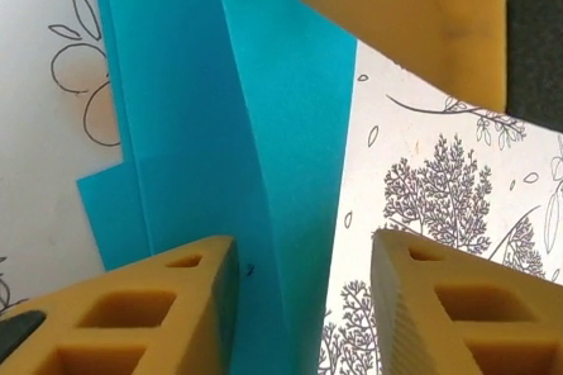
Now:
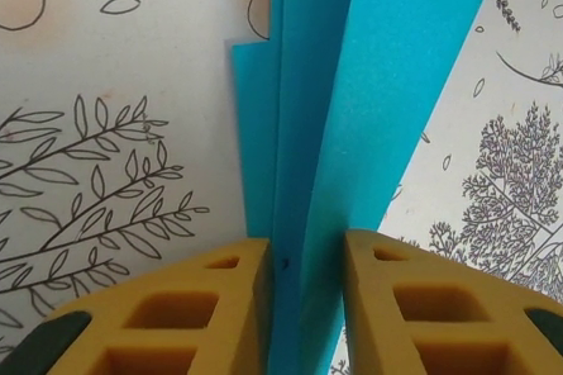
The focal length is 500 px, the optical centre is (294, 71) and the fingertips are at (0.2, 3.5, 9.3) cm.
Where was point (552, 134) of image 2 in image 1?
[468, 162]
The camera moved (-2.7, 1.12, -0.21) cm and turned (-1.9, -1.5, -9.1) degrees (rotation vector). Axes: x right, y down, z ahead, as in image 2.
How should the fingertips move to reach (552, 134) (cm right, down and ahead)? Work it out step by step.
Match in image 1: (468, 162)
Lens distortion: small
Corrected for the turn = (468, 162) rotated by (1.9, 1.5, 9.1) degrees = (466, 173)
Disparity in x = 466 − 552 = -86 px
Pixels from centre = 466 − 294 = 172 px
Depth = (focal length × move right − pixels from centre × move ahead) ÷ disparity = (500 × (-2.7) − 172 × (-0.21)) ÷ (-86) = (-1350 − (-36.12)) ÷ (-86) = -1313.88 ÷ (-86) = 15.3 cm
Right of the camera = (x − centre x) × depth ÷ focal length = (552 − 294) × 15.3 ÷ 500 = 7.9 cm
Down from the camera = (y − centre y) × depth ÷ focal length = (134 − 71) × 15.3 ÷ 500 = 1.9 cm
Offset = (right, down, depth) − fingertips = (7.9, 1.9, 15.3) − (0.2, 3.5, 9.3) = (7.7, -1.6, 6.0) cm
Would closing now pinch that exact spot? no
